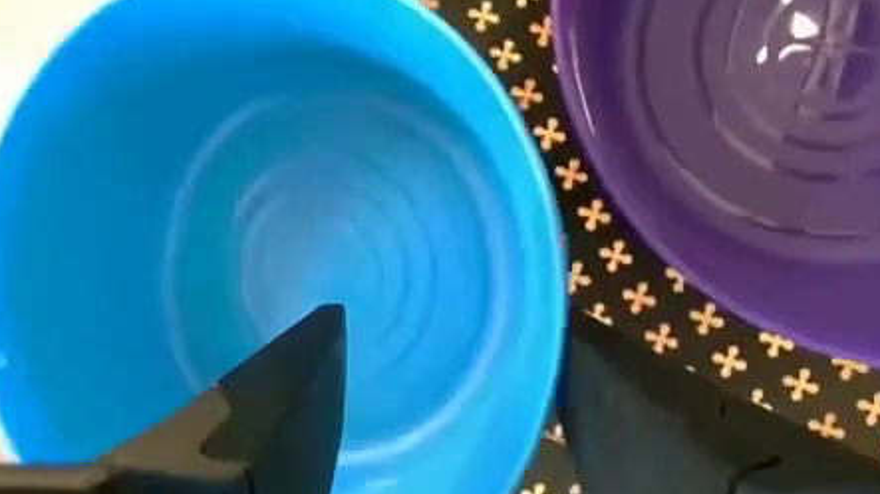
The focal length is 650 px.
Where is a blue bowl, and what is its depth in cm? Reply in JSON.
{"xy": [259, 207], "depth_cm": 14.6}
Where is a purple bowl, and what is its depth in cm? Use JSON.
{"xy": [813, 86], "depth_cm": 13.8}
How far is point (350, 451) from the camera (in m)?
0.140
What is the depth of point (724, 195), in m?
0.144
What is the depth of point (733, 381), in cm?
14.6
